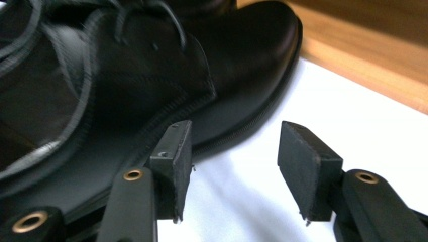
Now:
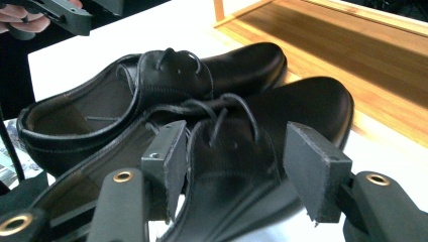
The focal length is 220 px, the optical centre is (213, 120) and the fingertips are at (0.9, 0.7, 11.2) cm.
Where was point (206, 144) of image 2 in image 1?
[112, 39]
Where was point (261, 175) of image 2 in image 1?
[193, 87]
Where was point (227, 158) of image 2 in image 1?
[145, 60]
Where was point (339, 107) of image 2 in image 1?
[286, 33]
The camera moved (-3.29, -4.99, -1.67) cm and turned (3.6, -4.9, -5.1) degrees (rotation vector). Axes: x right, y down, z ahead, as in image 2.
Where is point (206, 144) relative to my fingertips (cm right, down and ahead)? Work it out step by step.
Same point in image 1: (112, 39)
Lens distortion: small
With the camera's turn undone = (112, 39) rotated by (-3.6, 4.9, 5.1) degrees = (142, 49)
Shift in y = 49 − 144 = -95 px
Pixels from centre = 49 − 120 = -71 px
Depth = (focal length × move down − pixels from centre × move ahead) ÷ shift = (220 × (-4.99) − (-71) × (-1.67)) ÷ (-95) = (-1097.8 − 118.57) ÷ (-95) = -1216.37 ÷ (-95) = 12.8 cm
Right of the camera = (x − centre x) × depth ÷ focal length = (206 − 213) × 12.8 ÷ 220 = -0.4 cm
Down from the camera = (y − centre y) × depth ÷ focal length = (144 − 120) × 12.8 ÷ 220 = 1.4 cm
From the fingertips = (right, down, depth) − fingertips = (-0.4, 1.4, 12.8) − (0.9, 0.7, 11.2) = (-1.3, 0.7, 1.6) cm
If I closed now, would that point be between the fingertips? maybe
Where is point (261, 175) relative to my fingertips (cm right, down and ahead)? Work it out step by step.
Same point in image 1: (193, 87)
Lens distortion: small
With the camera's turn undone = (193, 87) rotated by (-3.6, 4.9, 5.1) degrees = (214, 100)
Shift in y = 100 − 175 = -75 px
Pixels from centre = 100 − 120 = -20 px
Depth = (focal length × move down − pixels from centre × move ahead) ÷ shift = (220 × (-4.99) − (-20) × (-1.67)) ÷ (-75) = (-1097.8 − 33.4) ÷ (-75) = -1131.2 ÷ (-75) = 15.1 cm
Right of the camera = (x − centre x) × depth ÷ focal length = (261 − 213) × 15.1 ÷ 220 = 3.3 cm
Down from the camera = (y − centre y) × depth ÷ focal length = (175 − 120) × 15.1 ÷ 220 = 3.8 cm
From the fingertips = (right, down, depth) − fingertips = (3.3, 3.8, 15.1) − (0.9, 0.7, 11.2) = (2.4, 3.1, 3.9) cm
If I closed now, would that point be between the fingertips? no
